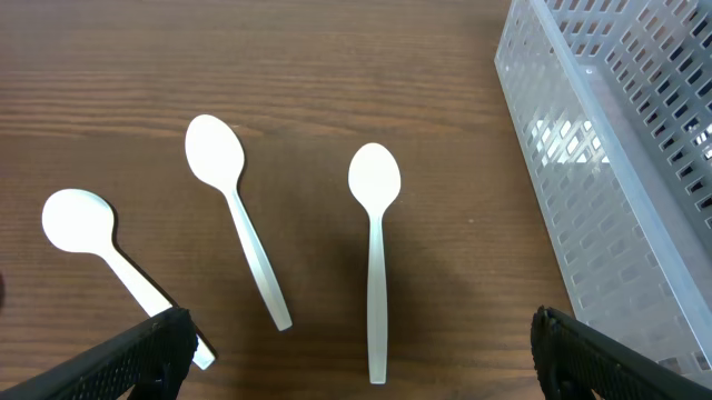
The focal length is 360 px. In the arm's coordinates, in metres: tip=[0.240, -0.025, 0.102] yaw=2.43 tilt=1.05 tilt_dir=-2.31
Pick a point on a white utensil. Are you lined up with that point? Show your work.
White utensil: pixel (214, 149)
Spot straight below the gripper: (345, 386)
Error right in the image: about -0.100 m
Error up in the image: about 0.153 m
Image right, in the arm's axes = (cos(yaw), sin(yaw)) = (cos(2.43), sin(2.43)) = (-0.757, 0.653)
Image up, in the arm's axes = (-sin(yaw), cos(yaw)) = (-0.653, -0.757)
Move = error right * image right + error up * image up = -0.100 * (-0.757, 0.653) + 0.153 * (-0.653, -0.757) = (-0.024, -0.181) m
Goal = tip + move = (0.240, -0.025) + (-0.024, -0.181) = (0.216, -0.206) m
Length of the move = sqrt((-0.024)^2 + (-0.181)^2) = 0.183 m
Lined up (within 0.02 m)? 0.183 >= 0.02, so no
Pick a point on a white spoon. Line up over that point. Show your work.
White spoon: pixel (78, 215)
Spot straight below the gripper: (345, 386)
Error right in the image: about -0.178 m
Error up in the image: about 0.098 m
Image right, in the arm's axes = (cos(yaw), sin(yaw)) = (cos(2.43), sin(2.43)) = (-0.757, 0.653)
Image up, in the arm's axes = (-sin(yaw), cos(yaw)) = (-0.653, -0.757)
Move = error right * image right + error up * image up = -0.178 * (-0.757, 0.653) + 0.098 * (-0.653, -0.757) = (0.071, -0.190) m
Goal = tip + move = (0.240, -0.025) + (0.071, -0.190) = (0.311, -0.215) m
Length of the move = sqrt(0.071^2 + (-0.190)^2) = 0.203 m
Lined up before the move (within 0.02 m)? 0.203 >= 0.02, so no
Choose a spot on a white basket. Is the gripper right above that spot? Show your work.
White basket: pixel (602, 60)
Spot straight below the gripper: (345, 386)
Error right in the image: about 0.236 m
Error up in the image: about 0.276 m
Image right, in the arm's axes = (cos(yaw), sin(yaw)) = (cos(2.43), sin(2.43)) = (-0.757, 0.653)
Image up, in the arm's axes = (-sin(yaw), cos(yaw)) = (-0.653, -0.757)
Move = error right * image right + error up * image up = 0.236 * (-0.757, 0.653) + 0.276 * (-0.653, -0.757) = (-0.359, -0.055) m
Goal = tip + move = (0.240, -0.025) + (-0.359, -0.055) = (-0.119, -0.080) m
Length of the move = sqrt((-0.359)^2 + (-0.055)^2) = 0.363 m
Lined up (within 0.02 m)? 0.363 >= 0.02, so no
